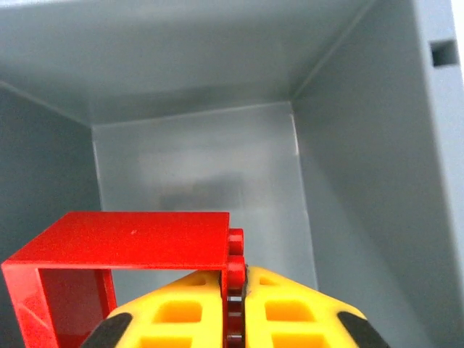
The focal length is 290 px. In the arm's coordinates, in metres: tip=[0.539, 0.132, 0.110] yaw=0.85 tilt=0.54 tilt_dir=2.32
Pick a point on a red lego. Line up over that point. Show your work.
Red lego: at (123, 246)
Spot straight below the gripper: (233, 282)
Gap right in the image ≈ -0.030 m
Gap up in the image ≈ 0.015 m
Image right, in the arm's axes = (cos(yaw), sin(yaw)) = (cos(0.85), sin(0.85)) = (0.660, 0.751)
Image up, in the arm's axes = (-sin(yaw), cos(yaw)) = (-0.751, 0.660)
Move = gap right × image right + gap up × image up = -0.030 × (0.660, 0.751) + 0.015 × (-0.751, 0.660) = (-0.031, -0.013) m
Goal = tip + move = (0.539, 0.132) + (-0.031, -0.013) = (0.508, 0.119) m
Distance to move = √((-0.031)² + (-0.013)²) = 0.034 m
Already lined up (within 0.02 m)? 0.034 ≥ 0.02, so no
